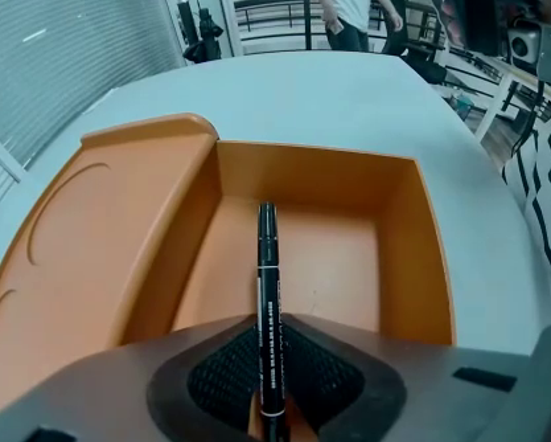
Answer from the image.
the tray at [381, 264] rearward offset from the black pen at [267, 303]: 0.02 m.
pixel [116, 301] depth estimate: 0.07 m.
depth at pixel [360, 211]: 0.15 m.
line length pixel [387, 162] to the tray at [381, 264]: 0.07 m.
pixel [356, 143] depth (from camera): 0.20 m.
depth reading for pixel [382, 261]: 0.12 m.
pixel [111, 293] z distance from camera: 0.07 m.
